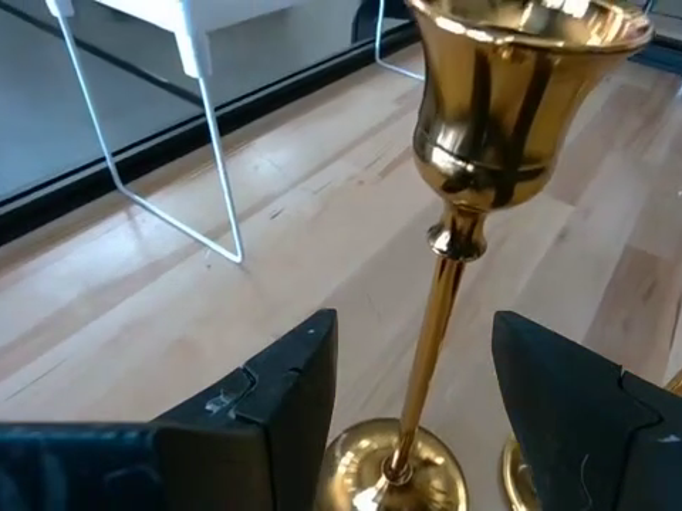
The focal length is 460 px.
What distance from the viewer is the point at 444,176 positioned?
8.1 centimetres

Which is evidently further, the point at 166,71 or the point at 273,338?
the point at 166,71

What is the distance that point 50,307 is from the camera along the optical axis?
272 millimetres

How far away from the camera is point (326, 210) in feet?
1.108

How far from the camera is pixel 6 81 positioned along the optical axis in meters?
2.354

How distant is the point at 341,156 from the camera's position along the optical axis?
0.387 metres

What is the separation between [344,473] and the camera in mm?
201

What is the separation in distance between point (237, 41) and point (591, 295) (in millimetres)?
2921

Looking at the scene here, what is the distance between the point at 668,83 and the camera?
0.521 metres

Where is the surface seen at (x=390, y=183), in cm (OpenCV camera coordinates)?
(3.9, -5.7, 36.2)

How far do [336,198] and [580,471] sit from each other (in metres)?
0.293

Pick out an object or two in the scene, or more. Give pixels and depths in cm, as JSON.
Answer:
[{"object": "top cup", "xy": [515, 85], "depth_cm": 6.6}]

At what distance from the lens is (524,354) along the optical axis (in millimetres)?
85

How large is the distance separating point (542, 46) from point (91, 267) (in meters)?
0.296

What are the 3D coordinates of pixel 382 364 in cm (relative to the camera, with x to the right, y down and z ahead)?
(2.3, 5.8, 24.6)

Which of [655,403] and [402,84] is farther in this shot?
[402,84]

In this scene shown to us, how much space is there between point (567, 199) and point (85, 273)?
346 millimetres

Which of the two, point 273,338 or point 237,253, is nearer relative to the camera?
point 273,338
